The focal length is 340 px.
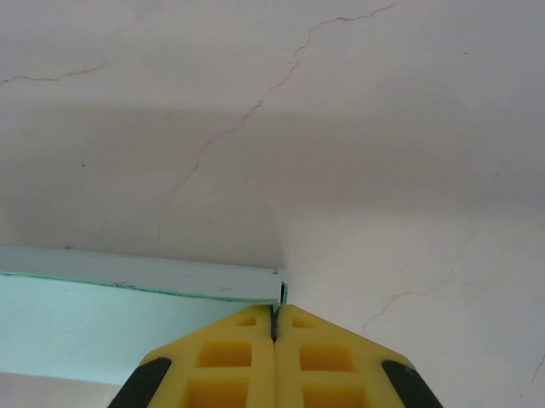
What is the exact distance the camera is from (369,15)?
25.9cm

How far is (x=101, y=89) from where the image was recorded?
9.69 inches

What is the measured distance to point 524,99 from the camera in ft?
0.82

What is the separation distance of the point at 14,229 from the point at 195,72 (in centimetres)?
16.8

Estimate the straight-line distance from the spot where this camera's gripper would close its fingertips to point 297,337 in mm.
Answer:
22

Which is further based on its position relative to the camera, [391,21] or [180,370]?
[391,21]

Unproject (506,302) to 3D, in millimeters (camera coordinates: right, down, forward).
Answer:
(160, 67, 225)

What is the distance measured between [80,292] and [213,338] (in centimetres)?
7.7

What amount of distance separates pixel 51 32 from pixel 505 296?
382 mm

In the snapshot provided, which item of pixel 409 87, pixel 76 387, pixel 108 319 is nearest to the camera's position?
pixel 108 319

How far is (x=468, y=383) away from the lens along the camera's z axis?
0.711 feet

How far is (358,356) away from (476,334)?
0.673 feet

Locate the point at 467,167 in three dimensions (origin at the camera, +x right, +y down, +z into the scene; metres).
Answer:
(0.142, -0.026, 0.240)

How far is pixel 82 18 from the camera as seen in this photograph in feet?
0.84

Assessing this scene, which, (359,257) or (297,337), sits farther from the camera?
(359,257)

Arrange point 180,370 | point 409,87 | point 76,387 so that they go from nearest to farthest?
1. point 180,370
2. point 76,387
3. point 409,87

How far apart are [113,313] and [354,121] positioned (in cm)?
19.8

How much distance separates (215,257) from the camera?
0.23 metres

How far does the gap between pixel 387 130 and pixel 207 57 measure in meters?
0.14

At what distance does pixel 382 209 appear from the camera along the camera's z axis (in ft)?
0.77

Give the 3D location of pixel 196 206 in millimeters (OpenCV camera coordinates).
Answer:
(-52, 1, 233)

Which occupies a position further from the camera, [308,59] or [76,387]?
[308,59]

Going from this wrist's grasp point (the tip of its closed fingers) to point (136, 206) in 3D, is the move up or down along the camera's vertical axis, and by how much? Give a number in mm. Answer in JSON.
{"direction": "up", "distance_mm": 32}

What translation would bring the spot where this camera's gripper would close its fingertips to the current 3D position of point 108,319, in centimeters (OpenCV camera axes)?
(-6.1, 0.9, 2.9)

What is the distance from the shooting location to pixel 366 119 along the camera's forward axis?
0.24 metres

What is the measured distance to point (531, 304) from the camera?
225 mm

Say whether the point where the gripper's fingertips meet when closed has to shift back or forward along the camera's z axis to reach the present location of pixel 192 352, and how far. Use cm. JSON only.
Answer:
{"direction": "back", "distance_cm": 2.7}
